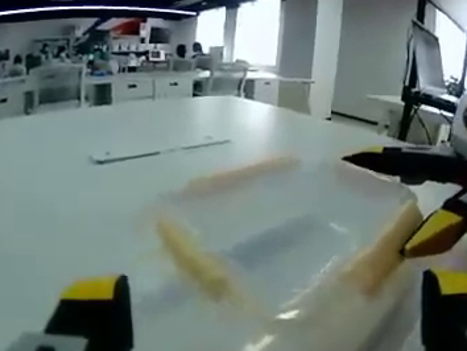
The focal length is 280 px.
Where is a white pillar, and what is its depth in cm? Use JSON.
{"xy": [310, 37], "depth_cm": 446.7}
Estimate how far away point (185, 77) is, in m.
2.60
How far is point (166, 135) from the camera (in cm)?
61.5
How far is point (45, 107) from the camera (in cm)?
158.7
